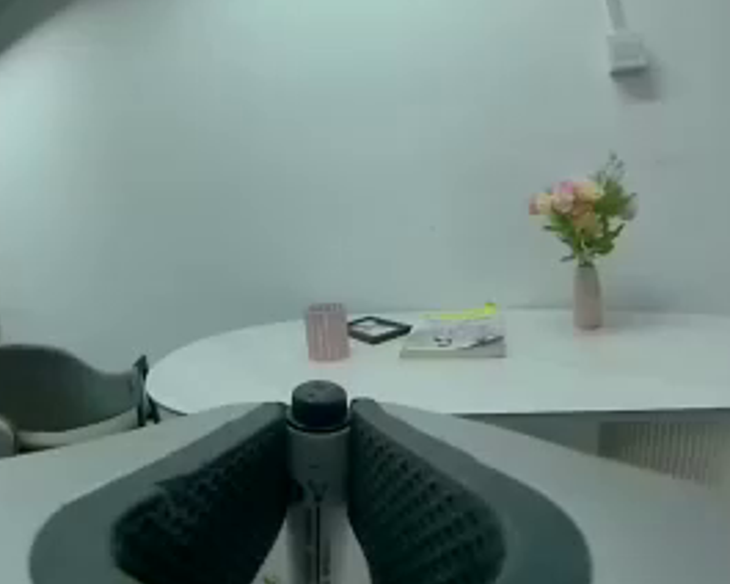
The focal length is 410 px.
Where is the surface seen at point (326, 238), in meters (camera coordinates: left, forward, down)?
(0.113, 1.224, -0.156)

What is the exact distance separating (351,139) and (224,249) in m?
0.588

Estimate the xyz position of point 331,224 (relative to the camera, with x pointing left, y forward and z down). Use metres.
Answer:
(0.095, 1.209, -0.195)

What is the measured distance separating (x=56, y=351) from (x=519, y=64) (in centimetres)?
145.9

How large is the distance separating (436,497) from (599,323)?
0.906 meters

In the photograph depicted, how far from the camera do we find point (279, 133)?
1210 millimetres

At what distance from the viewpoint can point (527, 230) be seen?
1030 millimetres

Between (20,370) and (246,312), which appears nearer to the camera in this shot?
(20,370)

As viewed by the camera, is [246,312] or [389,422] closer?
[389,422]

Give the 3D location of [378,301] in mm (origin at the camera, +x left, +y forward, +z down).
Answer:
(-40, 1207, 29)

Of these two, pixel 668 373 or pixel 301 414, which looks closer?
pixel 301 414

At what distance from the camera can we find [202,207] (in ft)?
4.522

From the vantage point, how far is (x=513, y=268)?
1061mm

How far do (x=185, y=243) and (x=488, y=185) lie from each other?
41.83 inches

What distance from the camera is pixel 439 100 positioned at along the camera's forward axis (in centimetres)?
102.7

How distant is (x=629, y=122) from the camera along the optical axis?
88.7 centimetres

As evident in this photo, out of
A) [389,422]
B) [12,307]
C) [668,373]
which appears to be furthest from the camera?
[12,307]

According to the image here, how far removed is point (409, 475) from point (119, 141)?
1.845 meters

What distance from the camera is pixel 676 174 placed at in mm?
878

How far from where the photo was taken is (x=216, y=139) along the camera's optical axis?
130.1 cm

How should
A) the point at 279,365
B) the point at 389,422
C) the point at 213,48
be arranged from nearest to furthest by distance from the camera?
1. the point at 389,422
2. the point at 279,365
3. the point at 213,48

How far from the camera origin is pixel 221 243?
4.503 feet

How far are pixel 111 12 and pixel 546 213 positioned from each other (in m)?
1.936
